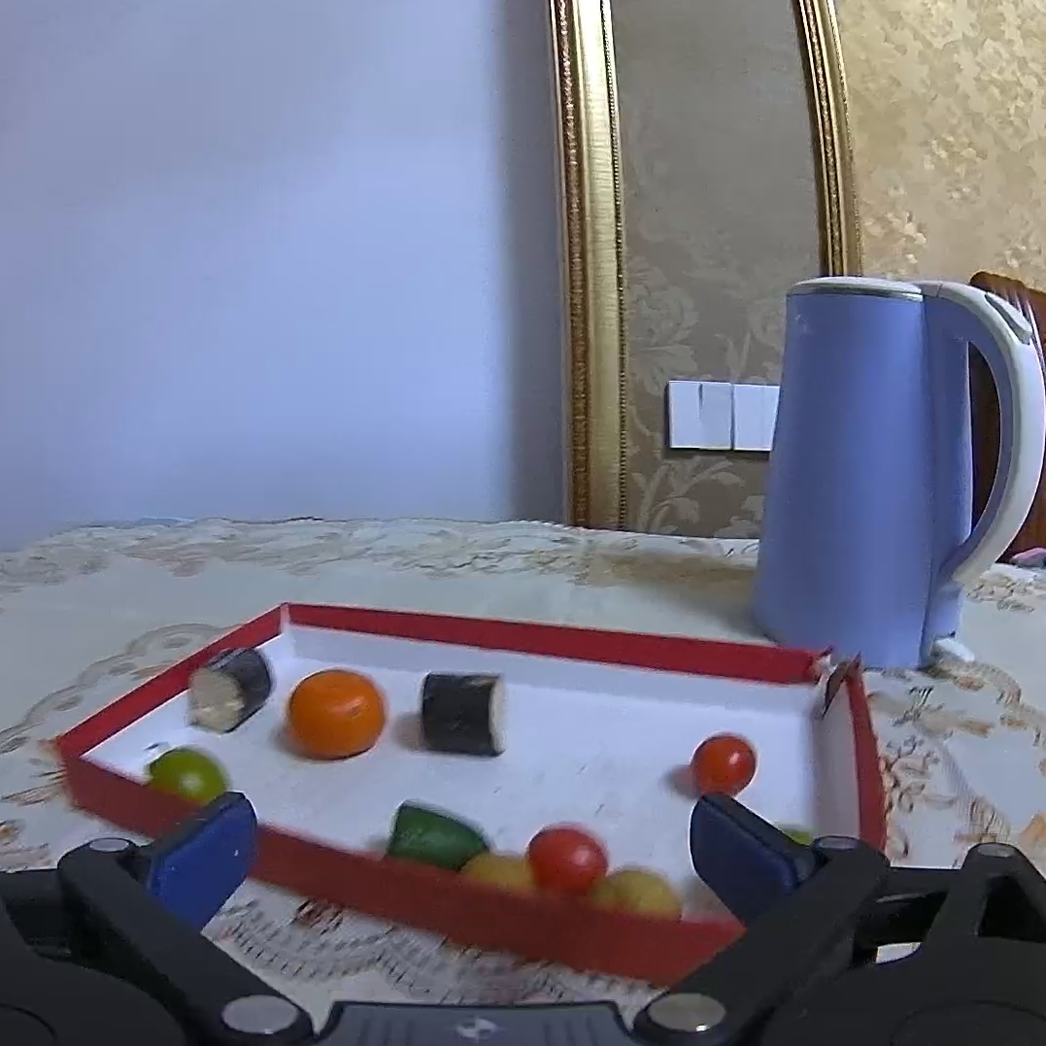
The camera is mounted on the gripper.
Range to the red tomato at pixel x=566, y=859? Reply in plain English.
The depth of the red tomato at pixel x=566, y=859 is 21.9 centimetres.

Range to the orange at pixel x=334, y=709? Reply in plain English.
The depth of the orange at pixel x=334, y=709 is 31.5 centimetres.

Range to the blue kettle? Reply in plain English.
The depth of the blue kettle is 37.3 centimetres.

